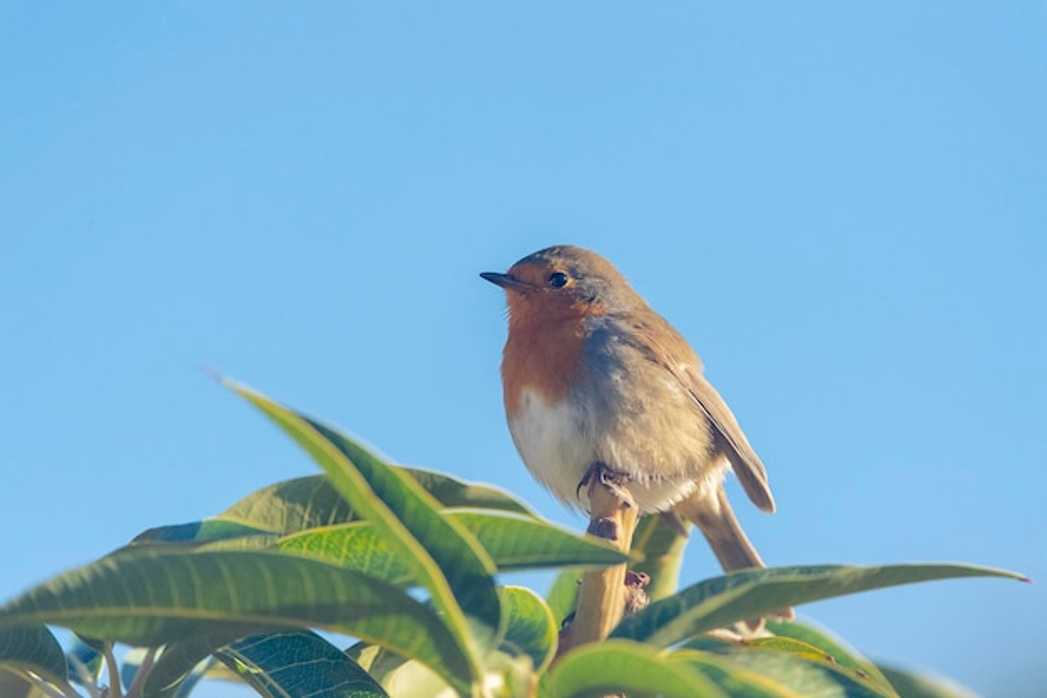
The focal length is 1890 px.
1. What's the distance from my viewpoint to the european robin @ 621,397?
About 56.8 cm.
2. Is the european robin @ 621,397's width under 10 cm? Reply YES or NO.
YES.
